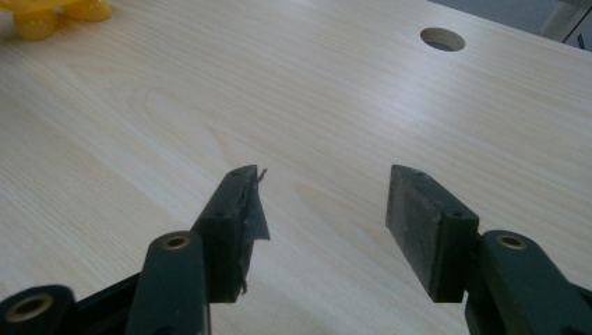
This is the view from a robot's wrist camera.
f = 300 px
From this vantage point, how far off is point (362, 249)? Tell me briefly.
It's roughly 0.187 m from the lens.
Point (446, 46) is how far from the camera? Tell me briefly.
The camera is 0.348 m from point (446, 46).
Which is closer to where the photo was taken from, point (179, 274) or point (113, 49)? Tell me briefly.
Closer: point (179, 274)
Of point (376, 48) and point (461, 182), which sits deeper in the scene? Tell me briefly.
Point (376, 48) is deeper.
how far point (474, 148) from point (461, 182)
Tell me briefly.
Roughly 0.040 m.
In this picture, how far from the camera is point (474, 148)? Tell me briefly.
Somewhere near 0.244 m.
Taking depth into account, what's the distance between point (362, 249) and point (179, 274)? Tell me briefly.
About 0.147 m.
